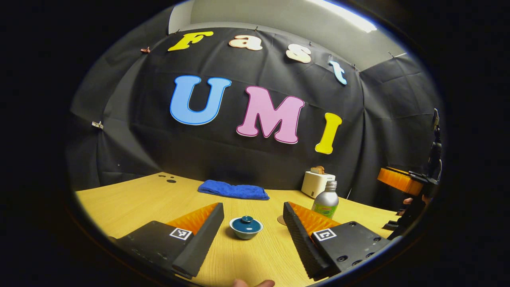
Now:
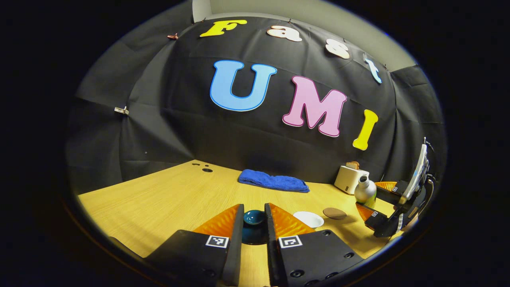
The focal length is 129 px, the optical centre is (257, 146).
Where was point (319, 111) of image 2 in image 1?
[274, 119]
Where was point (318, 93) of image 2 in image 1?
[272, 102]
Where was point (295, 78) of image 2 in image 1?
[248, 88]
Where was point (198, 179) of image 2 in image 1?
[162, 188]
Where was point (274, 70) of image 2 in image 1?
[228, 82]
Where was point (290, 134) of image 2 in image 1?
[245, 144]
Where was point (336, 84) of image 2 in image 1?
[293, 90]
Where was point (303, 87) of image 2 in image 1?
[256, 97]
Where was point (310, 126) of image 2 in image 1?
[266, 135]
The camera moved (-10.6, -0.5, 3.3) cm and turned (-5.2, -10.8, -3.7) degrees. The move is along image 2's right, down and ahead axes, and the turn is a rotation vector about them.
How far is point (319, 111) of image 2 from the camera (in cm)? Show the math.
Match in image 1: (274, 119)
Lens distortion: too large to triangulate
Estimated depth ≈ 65.7 cm
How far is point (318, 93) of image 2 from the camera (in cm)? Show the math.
Match in image 1: (272, 102)
Lens distortion: too large to triangulate
Estimated depth ≈ 64.0 cm
